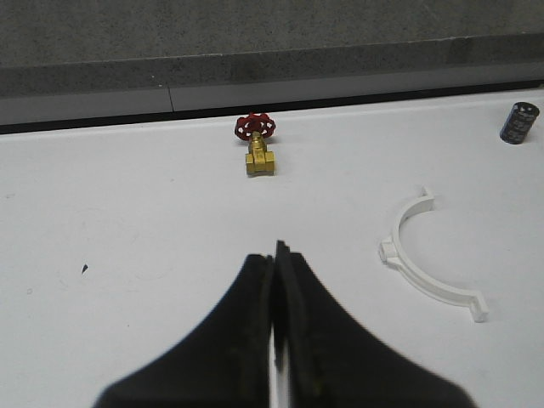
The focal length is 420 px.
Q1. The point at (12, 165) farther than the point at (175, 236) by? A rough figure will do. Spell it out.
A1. Eight centimetres

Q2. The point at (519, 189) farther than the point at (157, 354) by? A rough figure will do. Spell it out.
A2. Twelve centimetres

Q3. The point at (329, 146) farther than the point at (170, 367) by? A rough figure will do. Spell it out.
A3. Forty-seven centimetres

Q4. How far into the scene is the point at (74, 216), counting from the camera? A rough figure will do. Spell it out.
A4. Forty-six centimetres

